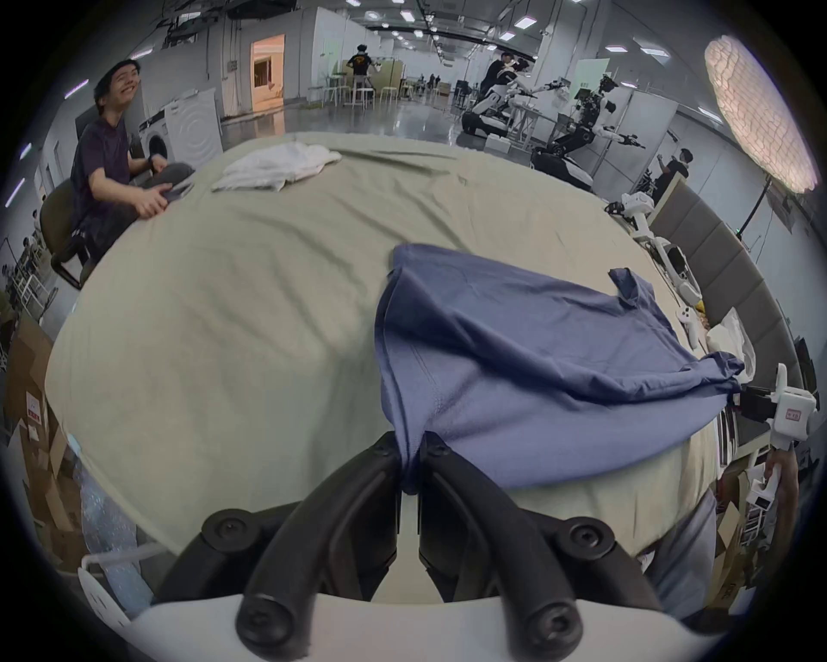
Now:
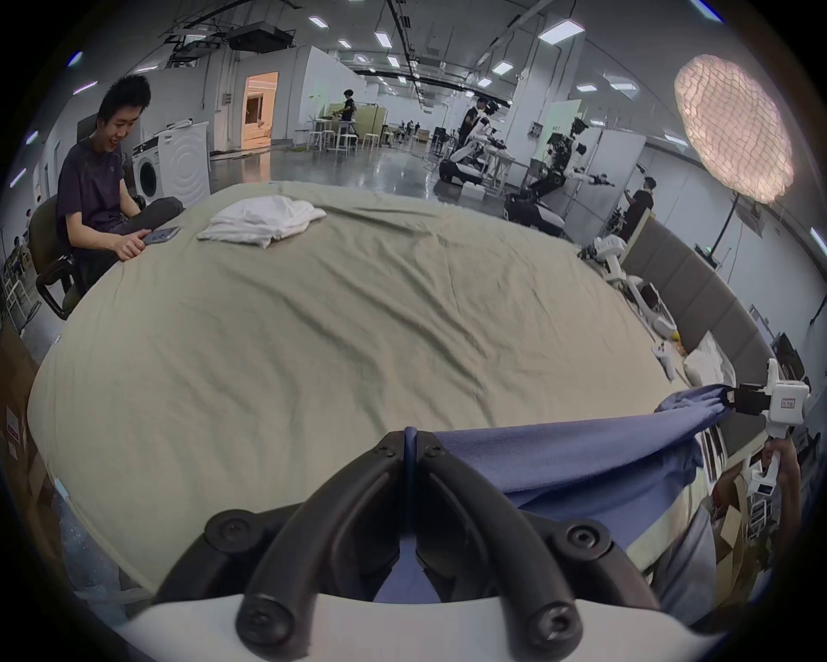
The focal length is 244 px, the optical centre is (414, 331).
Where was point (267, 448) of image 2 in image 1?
[272, 371]
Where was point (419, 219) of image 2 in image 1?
[438, 160]
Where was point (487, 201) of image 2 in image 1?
[512, 153]
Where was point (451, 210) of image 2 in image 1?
[472, 154]
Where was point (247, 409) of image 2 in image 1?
[255, 334]
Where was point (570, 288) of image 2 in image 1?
[595, 237]
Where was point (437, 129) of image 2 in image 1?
[459, 83]
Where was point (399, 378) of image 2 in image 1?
hidden
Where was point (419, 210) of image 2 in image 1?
[438, 153]
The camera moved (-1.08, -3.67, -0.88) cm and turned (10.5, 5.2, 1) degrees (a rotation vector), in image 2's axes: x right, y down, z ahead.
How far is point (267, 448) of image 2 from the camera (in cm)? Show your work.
Match in image 1: (272, 371)
Lens distortion: too large to triangulate
Estimated depth ≈ 19.2 cm
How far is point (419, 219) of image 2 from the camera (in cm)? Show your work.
Match in image 1: (438, 160)
Lens distortion: too large to triangulate
Estimated depth ≈ 65.9 cm
